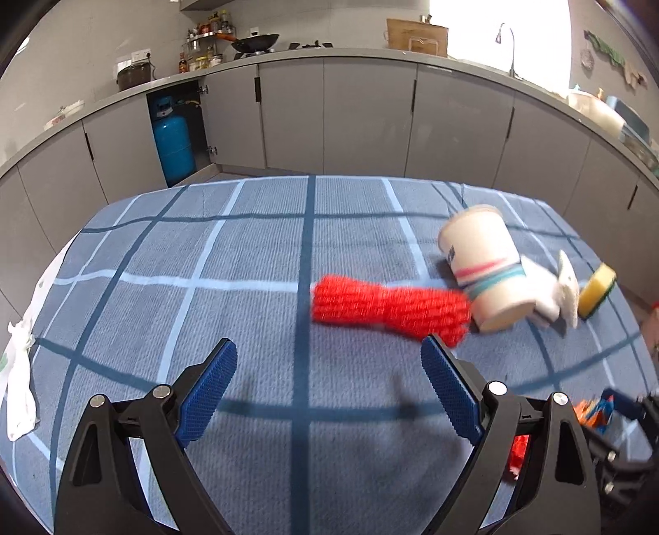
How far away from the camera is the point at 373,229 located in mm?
264

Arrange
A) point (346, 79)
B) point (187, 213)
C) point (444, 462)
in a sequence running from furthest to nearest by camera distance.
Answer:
point (346, 79), point (187, 213), point (444, 462)

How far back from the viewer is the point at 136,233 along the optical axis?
266mm

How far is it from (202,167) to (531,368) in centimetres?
198.3

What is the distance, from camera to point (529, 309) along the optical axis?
0.148m

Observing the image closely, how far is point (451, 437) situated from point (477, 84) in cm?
114.2

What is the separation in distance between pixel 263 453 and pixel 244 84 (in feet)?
5.088

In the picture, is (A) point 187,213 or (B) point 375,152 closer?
(A) point 187,213

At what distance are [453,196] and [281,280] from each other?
0.885 ft

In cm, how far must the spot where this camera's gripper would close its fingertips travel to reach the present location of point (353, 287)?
5.1

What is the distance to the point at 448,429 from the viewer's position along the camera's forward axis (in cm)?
12.3

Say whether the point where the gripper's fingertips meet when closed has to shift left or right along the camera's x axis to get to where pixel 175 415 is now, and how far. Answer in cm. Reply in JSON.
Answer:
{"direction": "left", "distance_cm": 4.7}

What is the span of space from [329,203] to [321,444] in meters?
0.258

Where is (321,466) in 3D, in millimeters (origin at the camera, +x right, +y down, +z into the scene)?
(-3, 111, 112)

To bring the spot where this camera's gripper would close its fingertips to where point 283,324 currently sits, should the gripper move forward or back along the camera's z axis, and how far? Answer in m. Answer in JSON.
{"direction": "forward", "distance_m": 0.053}

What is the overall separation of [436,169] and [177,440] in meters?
1.227

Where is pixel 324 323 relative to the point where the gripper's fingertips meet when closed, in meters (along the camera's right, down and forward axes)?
(-0.001, 0.004, 0.054)

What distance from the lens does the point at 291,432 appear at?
0.418 feet

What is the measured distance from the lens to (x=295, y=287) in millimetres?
210

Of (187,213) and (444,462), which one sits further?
(187,213)

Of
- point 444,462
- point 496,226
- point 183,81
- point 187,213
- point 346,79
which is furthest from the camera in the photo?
point 183,81

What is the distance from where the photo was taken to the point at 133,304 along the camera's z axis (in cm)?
18.6

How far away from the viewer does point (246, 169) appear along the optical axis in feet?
4.955

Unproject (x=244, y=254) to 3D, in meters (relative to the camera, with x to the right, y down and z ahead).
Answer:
(-0.080, -0.015, 0.239)

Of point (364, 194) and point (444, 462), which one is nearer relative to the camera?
point (444, 462)

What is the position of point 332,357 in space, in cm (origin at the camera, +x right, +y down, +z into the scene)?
(0.4, 5.9, 16.5)

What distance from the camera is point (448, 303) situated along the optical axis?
0.510 feet
